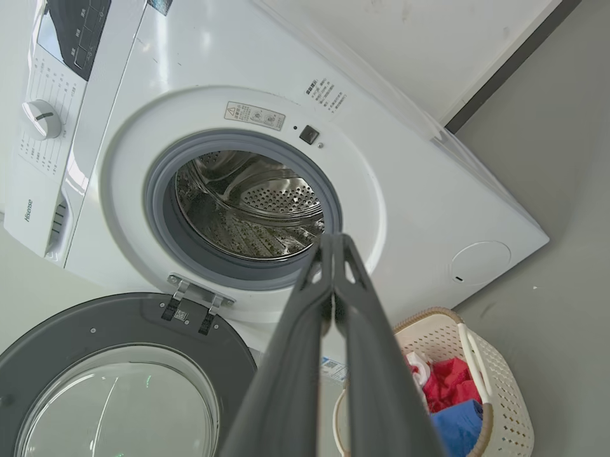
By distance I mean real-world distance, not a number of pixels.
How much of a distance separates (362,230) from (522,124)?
566 millimetres

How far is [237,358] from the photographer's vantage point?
643 millimetres

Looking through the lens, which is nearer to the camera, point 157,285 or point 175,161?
point 175,161

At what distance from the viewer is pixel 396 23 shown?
83.8 centimetres

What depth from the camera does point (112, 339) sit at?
56.2 centimetres

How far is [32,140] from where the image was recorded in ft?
1.617

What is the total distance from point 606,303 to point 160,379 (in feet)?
2.425

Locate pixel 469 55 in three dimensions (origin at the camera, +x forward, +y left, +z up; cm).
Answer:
(86.2, -47.6, 50.4)

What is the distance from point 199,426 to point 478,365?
1.609ft

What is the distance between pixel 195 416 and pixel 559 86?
1.071 meters

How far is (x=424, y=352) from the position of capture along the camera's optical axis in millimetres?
601

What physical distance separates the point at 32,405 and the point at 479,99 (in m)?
1.249

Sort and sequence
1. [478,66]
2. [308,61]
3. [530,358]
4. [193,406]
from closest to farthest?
[308,61] < [530,358] < [193,406] < [478,66]

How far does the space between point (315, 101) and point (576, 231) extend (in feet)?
1.675

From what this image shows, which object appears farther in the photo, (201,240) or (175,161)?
(201,240)

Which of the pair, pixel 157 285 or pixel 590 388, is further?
pixel 157 285

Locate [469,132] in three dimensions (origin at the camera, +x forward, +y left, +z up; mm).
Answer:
(930, -508, 298)

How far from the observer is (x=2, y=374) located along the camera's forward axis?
48.8cm

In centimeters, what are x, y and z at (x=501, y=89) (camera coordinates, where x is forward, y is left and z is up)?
(89.1, -59.3, 42.3)

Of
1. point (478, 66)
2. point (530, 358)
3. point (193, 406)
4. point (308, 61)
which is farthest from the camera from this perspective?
point (478, 66)

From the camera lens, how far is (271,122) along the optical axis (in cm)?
44.8

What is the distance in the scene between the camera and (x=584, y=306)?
0.452 meters

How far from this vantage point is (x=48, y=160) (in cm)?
50.7
